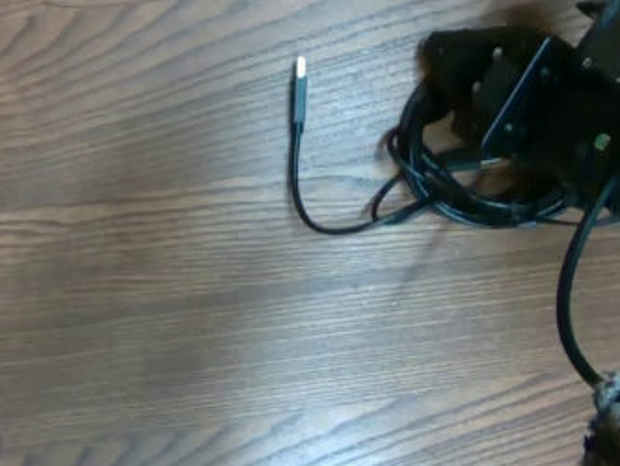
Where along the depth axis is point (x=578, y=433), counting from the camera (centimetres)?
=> 44.5 cm
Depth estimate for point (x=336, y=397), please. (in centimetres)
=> 42.3 cm
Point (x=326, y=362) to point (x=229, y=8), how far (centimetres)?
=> 24.5 cm
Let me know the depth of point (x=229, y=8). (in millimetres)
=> 387 mm
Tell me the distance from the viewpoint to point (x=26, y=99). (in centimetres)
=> 38.0 cm
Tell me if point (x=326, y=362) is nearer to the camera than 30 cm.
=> no
